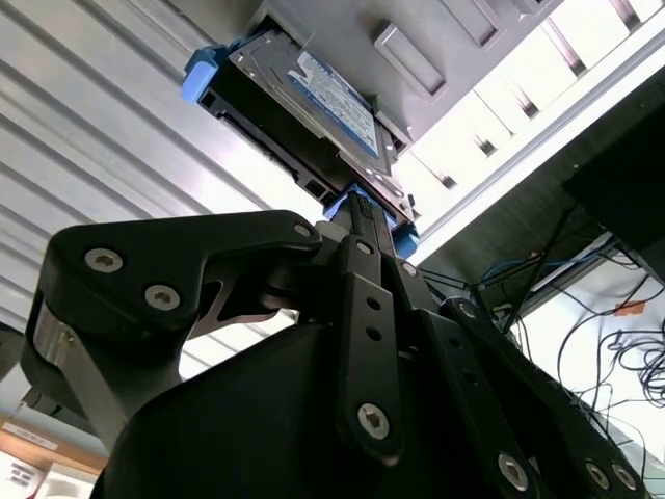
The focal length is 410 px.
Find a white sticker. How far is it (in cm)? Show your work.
Pixel: (326, 88)
Edge pixels: (298, 63), (375, 135)
Size in the image = √((375 − 298)² + (135 − 63)²) = 105 px
Physical size ≈ 5.7 cm
Distance from the camera = focal length × physical size / size in the image = 410 × 5.7 / 105 = 22.3 cm
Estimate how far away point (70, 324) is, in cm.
7.5
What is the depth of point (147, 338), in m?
0.07
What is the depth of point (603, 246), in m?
1.03
